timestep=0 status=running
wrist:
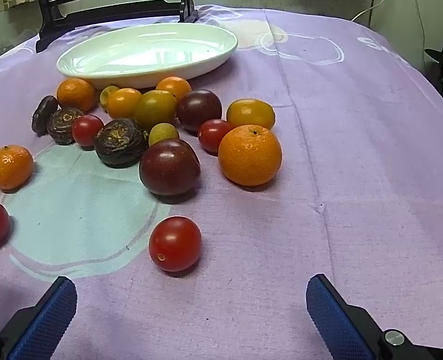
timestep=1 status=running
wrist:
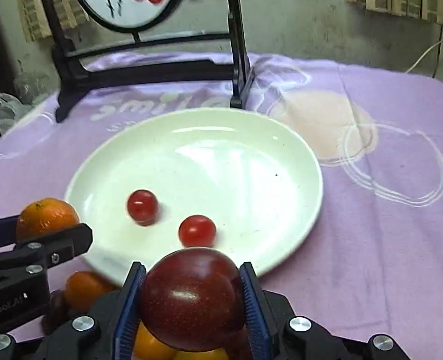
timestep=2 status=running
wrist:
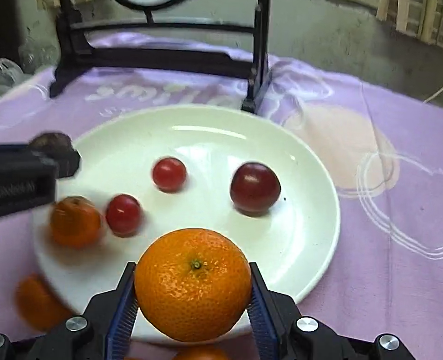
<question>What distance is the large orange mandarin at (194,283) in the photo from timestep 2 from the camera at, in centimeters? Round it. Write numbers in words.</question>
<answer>nine centimetres</answer>
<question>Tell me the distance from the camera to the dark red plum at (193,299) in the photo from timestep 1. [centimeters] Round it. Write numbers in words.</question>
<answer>nine centimetres</answer>
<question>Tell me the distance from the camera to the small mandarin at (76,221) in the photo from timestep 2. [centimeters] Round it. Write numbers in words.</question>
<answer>nineteen centimetres</answer>
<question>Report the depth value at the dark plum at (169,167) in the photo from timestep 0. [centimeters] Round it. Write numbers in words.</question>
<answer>eighteen centimetres</answer>
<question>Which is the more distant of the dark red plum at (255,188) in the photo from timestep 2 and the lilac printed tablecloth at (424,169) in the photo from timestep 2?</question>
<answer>the lilac printed tablecloth</answer>
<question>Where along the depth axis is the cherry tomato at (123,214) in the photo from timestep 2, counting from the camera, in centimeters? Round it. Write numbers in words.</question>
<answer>twenty centimetres</answer>
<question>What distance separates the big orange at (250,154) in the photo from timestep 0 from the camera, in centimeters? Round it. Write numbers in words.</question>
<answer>nineteen centimetres</answer>
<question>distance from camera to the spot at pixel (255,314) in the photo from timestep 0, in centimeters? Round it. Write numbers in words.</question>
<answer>fourteen centimetres</answer>
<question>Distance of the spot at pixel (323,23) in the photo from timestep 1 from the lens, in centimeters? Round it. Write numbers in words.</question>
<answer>eighty-six centimetres</answer>
